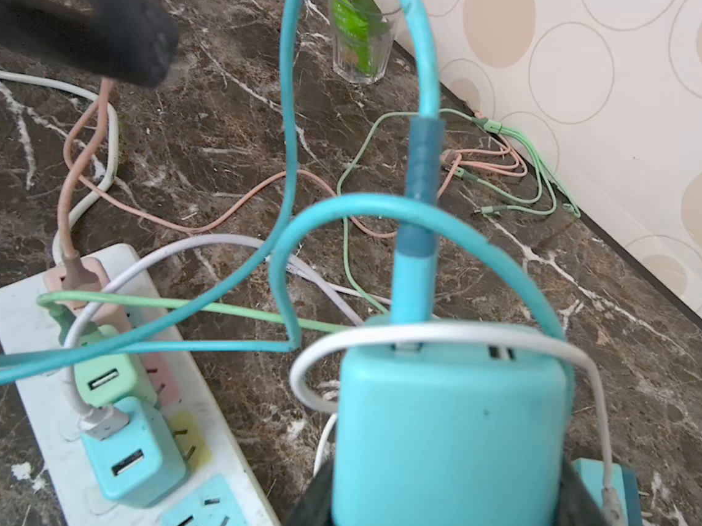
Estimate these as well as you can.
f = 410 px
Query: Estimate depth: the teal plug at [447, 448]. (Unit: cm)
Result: 6.9
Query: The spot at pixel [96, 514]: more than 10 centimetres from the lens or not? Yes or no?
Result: Yes
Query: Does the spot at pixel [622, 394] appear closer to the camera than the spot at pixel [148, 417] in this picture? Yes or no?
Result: No
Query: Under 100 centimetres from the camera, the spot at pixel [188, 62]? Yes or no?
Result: Yes
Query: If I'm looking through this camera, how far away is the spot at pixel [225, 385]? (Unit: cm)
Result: 32.0
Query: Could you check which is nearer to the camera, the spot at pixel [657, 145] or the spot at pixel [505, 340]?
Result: spot at pixel [505, 340]
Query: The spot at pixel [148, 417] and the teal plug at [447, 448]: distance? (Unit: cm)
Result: 20.8
